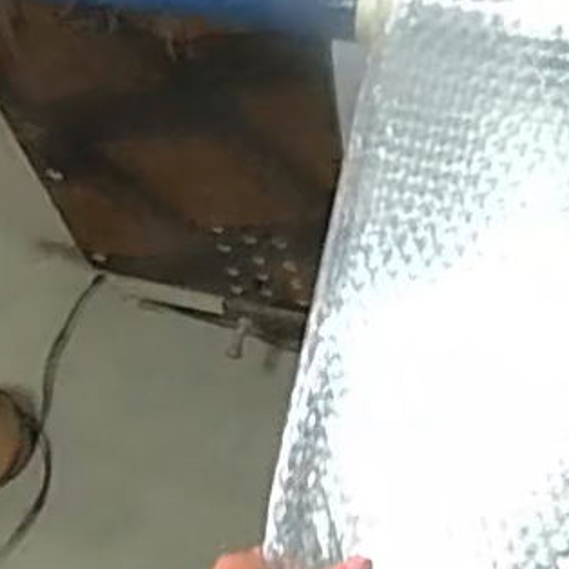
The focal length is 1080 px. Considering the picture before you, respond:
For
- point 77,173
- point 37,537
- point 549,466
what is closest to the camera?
point 549,466

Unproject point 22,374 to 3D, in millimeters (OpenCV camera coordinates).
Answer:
(-403, 140, 1716)

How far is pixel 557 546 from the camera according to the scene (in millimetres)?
597

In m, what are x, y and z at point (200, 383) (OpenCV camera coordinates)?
(-0.113, 0.134, 1.471)

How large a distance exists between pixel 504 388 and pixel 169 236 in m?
0.724

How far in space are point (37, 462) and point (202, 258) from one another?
1.319 ft

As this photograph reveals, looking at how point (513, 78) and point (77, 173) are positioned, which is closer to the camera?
point (513, 78)

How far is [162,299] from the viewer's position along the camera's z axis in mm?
1493

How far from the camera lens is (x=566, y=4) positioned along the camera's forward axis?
645 millimetres

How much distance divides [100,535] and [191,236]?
0.444 m

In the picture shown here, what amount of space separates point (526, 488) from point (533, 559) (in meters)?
0.040

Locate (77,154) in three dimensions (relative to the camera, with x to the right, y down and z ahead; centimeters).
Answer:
(-21.9, -13.7, 119.3)

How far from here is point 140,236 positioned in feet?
4.184

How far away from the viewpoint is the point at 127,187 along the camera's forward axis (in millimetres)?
1230

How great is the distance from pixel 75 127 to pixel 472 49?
614mm

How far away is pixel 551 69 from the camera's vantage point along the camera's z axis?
625 mm

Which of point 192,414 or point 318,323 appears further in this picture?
point 192,414

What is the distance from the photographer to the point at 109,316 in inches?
58.51

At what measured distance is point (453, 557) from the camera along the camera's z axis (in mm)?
610

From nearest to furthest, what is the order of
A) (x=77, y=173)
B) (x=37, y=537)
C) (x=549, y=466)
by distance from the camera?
1. (x=549, y=466)
2. (x=77, y=173)
3. (x=37, y=537)

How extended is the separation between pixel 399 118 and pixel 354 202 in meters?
0.057

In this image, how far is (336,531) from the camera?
0.623 m

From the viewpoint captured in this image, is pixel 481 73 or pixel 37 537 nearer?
pixel 481 73
